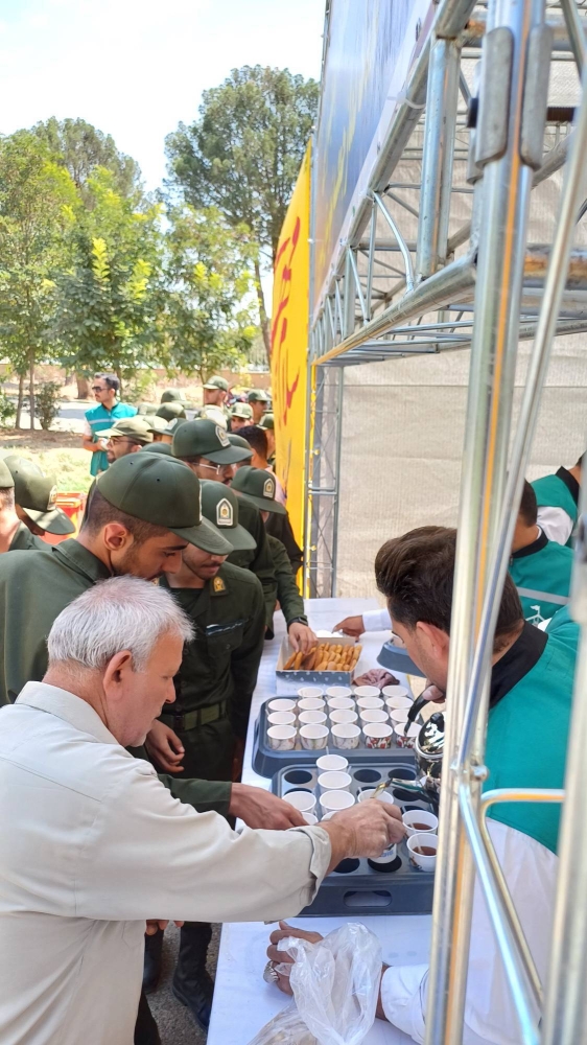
Give your best guess for how wide the black plastic tray seen at <361, 874> is. Use meters. Reply in plain English. -> Something like 0.30m.
Next: the black plastic tray seen at <361, 874> or the yellow banner seen at <294, 346>, which is closer to the camera? Reply in plain English. -> The closer one is the black plastic tray.
Estimate the real-world distance between the black plastic tray seen at <361, 874> and the yellow banner seen at <294, 346>. Use meters. Reply in plain English. -> Estimated: 3.51m.
Measure longest side of the soldier seen at <210, 703>. Use meters. Reply in plain English. -> It measures roughly 1.45m.
Need depth of the soldier seen at <210, 703> from the camera. Use meters. Reply in plain English. -> Somewhere near 2.28m.
